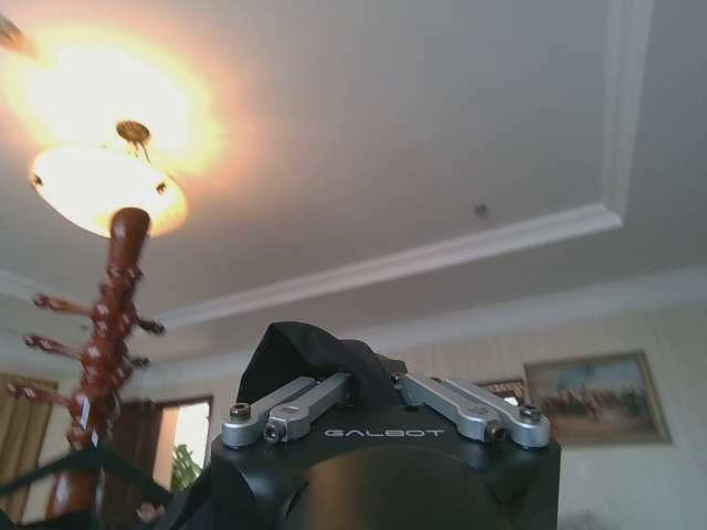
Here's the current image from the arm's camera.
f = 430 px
The depth at the surface at 156,455 is 4.49 meters.
In this image, the depth of the surface at 588,211 is roughly 2.38 meters.
The depth at the surface at 201,432 is 4.44 meters.
Along the camera's viewing axis, the surface at 685,495 is 2.50 meters out.
The depth at the surface at 161,420 is 4.61 meters.
The surface at 165,417 is at a depth of 4.61 meters.
